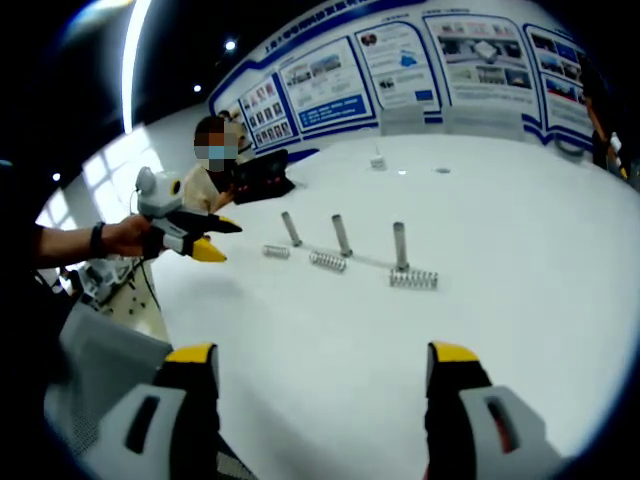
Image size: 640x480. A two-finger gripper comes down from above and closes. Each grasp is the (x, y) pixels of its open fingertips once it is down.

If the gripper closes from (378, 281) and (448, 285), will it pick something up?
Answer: Yes

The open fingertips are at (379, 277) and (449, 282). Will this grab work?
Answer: Yes

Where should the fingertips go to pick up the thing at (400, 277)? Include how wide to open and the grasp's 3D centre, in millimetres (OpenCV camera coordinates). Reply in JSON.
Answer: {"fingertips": [[378, 275], [451, 285]], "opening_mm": 82, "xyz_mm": [95, 34, 204]}

